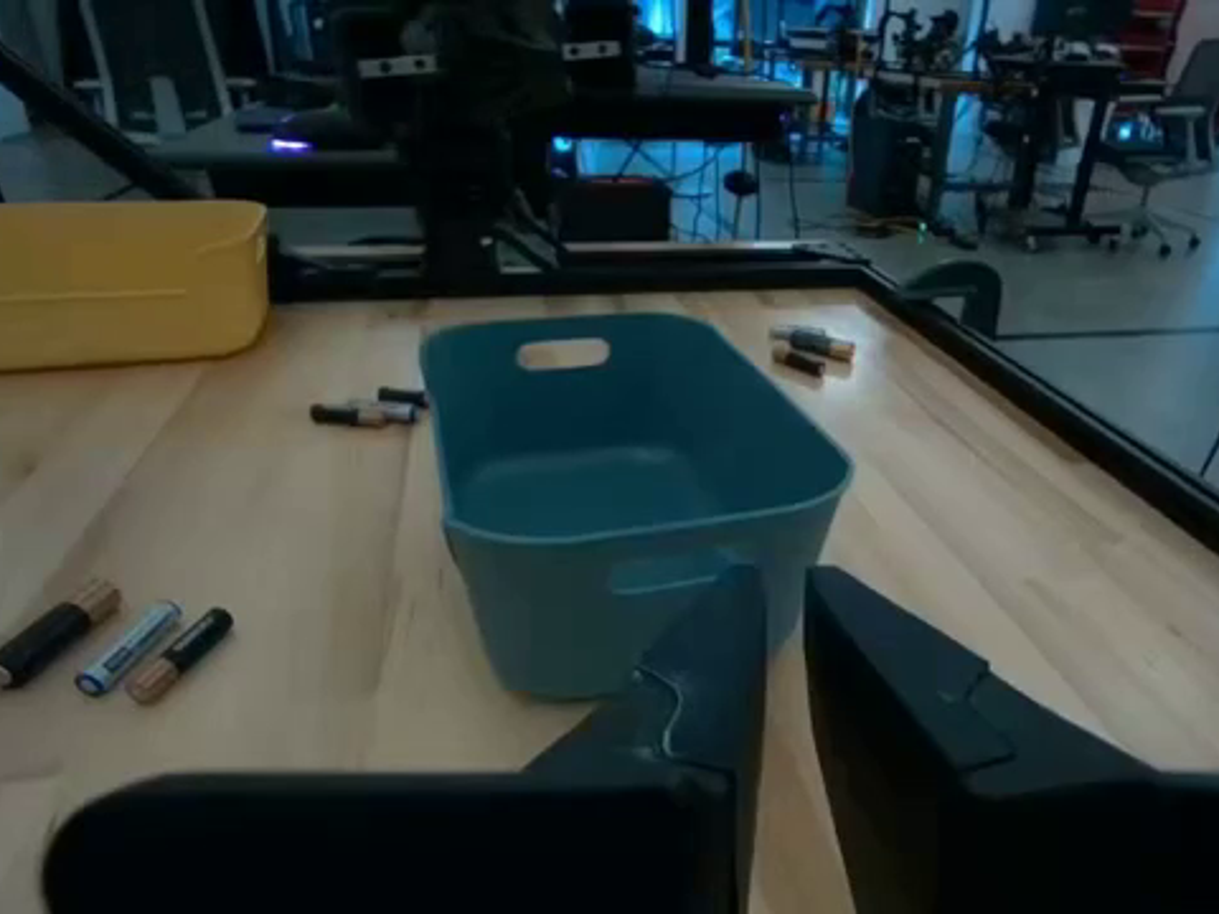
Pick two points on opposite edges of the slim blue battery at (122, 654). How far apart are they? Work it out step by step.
True size ≈ 4.3 cm
Edge pixels: (85, 691), (175, 605)
Apparent size = √((175 − 85)² + (691 − 605)²) = 124 px
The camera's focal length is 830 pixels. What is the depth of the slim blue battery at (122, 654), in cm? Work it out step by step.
Depth = focal length × true size ÷ apparent size = 830 × 4.3 ÷ 124 = 28.8 cm
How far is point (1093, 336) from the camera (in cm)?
328.0
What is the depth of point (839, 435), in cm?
50.1
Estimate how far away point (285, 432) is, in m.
0.468
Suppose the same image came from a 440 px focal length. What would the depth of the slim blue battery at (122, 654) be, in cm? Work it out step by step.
Depth = focal length × true size ÷ apparent size = 440 × 4.3 ÷ 124 = 15.3 cm
